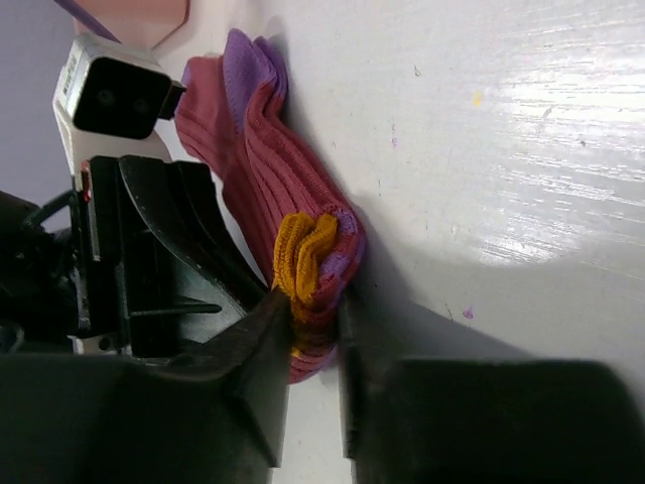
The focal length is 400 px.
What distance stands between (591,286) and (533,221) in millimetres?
17

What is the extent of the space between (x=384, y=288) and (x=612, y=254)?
0.072m

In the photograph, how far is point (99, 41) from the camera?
18.9 centimetres

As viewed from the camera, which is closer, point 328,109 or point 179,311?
point 328,109

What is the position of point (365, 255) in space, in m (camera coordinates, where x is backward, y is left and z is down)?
(-0.142, -0.012, 0.006)

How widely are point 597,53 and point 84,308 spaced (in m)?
0.214

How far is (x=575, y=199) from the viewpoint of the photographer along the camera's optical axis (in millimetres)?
76

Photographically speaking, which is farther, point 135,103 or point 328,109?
point 135,103

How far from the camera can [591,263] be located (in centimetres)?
7.5

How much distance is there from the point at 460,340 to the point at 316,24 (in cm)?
12.6

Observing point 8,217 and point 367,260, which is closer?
point 367,260

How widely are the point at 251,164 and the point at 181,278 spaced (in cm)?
6.3

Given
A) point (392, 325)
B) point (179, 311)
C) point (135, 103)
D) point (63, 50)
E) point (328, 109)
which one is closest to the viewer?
point (392, 325)

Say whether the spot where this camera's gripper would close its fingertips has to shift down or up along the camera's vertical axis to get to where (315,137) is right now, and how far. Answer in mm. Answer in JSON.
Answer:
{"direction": "up", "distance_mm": 60}

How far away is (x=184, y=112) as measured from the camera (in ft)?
0.858

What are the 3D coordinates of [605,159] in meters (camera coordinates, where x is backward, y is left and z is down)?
(-0.071, -0.050, -0.014)

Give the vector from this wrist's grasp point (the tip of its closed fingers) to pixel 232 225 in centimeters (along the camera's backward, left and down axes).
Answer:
(-11.6, 6.1, -2.8)

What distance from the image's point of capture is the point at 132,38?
401 mm

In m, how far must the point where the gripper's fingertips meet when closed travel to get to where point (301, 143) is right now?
0.060

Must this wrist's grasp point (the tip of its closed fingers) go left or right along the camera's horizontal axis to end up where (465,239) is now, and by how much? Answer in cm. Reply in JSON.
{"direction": "right", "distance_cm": 4.0}

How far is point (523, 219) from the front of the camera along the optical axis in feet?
0.283

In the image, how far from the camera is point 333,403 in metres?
0.177

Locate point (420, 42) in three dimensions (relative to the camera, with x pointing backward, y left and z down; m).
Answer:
(-0.107, -0.024, -0.053)

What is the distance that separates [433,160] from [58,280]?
0.746 feet

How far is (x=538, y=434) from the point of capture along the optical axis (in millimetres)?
30

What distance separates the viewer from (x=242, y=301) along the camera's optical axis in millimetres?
167

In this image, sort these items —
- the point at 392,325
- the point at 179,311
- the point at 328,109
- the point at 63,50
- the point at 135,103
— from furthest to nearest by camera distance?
the point at 63,50
the point at 135,103
the point at 179,311
the point at 328,109
the point at 392,325
